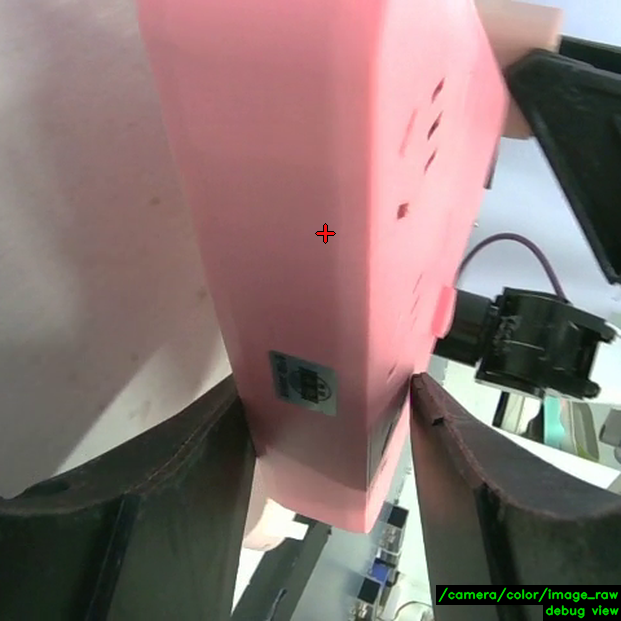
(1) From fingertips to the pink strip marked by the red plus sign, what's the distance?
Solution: About 7.9 centimetres straight-line.
